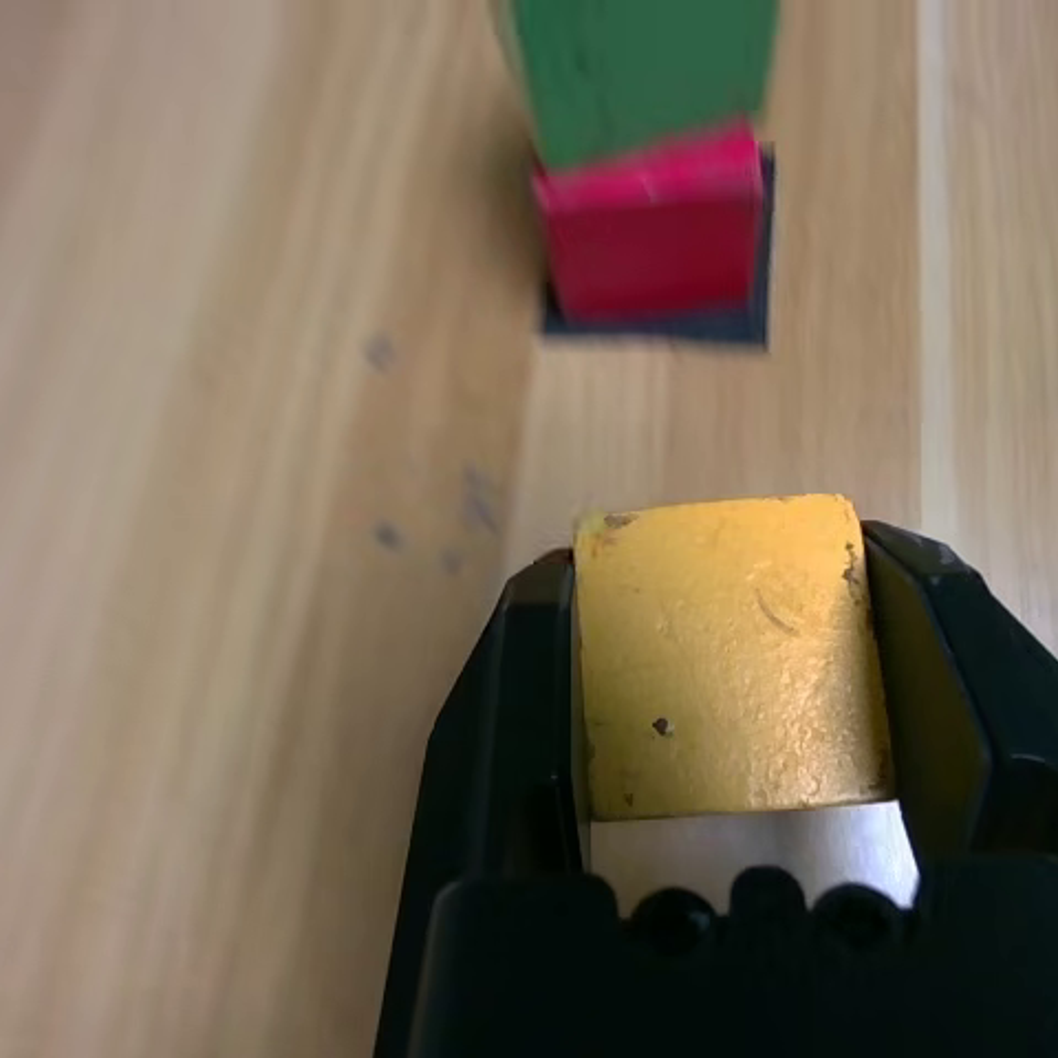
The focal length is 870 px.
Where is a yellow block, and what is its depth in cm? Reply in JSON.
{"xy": [728, 651], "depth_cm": 11.7}
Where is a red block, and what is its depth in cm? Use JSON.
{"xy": [655, 230], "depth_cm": 17.1}
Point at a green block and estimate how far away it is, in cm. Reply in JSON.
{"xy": [620, 76], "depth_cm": 14.7}
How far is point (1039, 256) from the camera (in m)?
0.197
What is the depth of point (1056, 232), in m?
0.199
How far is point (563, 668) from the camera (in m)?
0.097
